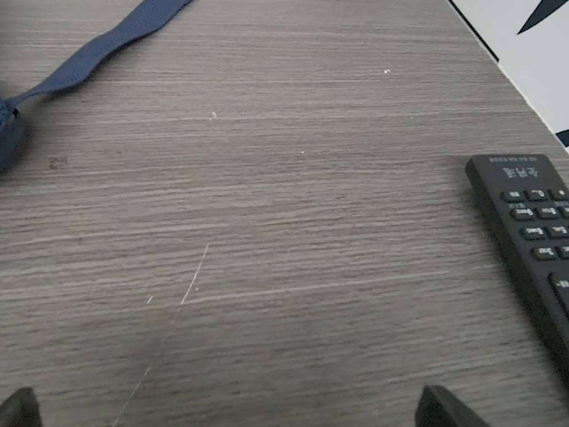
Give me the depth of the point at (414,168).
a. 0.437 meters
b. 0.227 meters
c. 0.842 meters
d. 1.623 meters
b
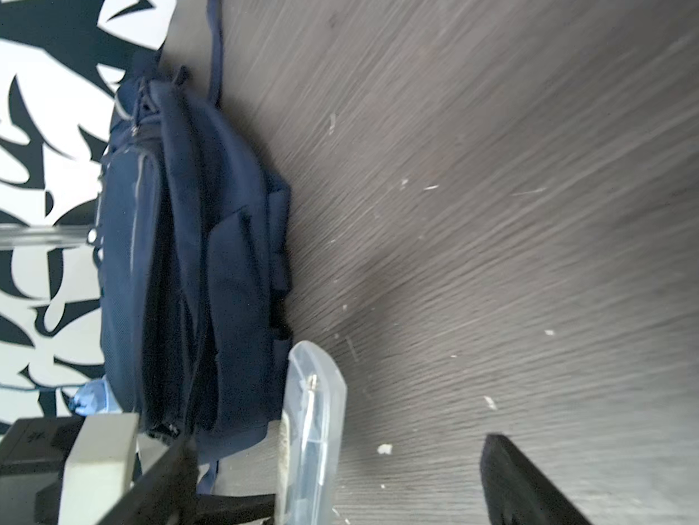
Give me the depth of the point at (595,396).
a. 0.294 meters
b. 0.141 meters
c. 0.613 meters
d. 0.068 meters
b
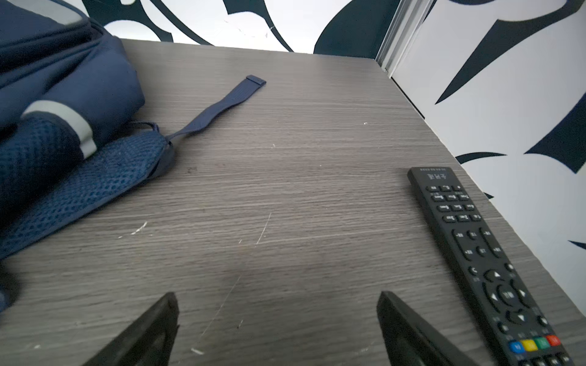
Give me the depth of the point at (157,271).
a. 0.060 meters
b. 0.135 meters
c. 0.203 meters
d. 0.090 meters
b
